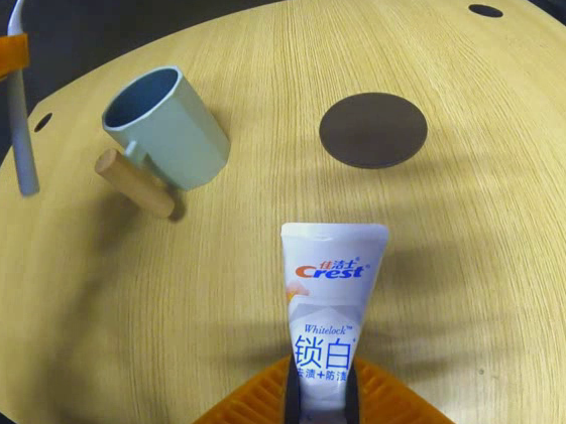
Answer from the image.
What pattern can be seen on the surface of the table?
The table has a pale wood-grain pattern of fine lines.
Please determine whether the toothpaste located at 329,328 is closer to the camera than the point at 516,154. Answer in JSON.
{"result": true}
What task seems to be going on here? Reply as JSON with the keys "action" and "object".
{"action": "holding or moving with a gripper", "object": "tube of toothpaste"}
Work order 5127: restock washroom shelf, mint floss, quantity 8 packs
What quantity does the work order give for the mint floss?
The work order gives a quantity of 8 packs.
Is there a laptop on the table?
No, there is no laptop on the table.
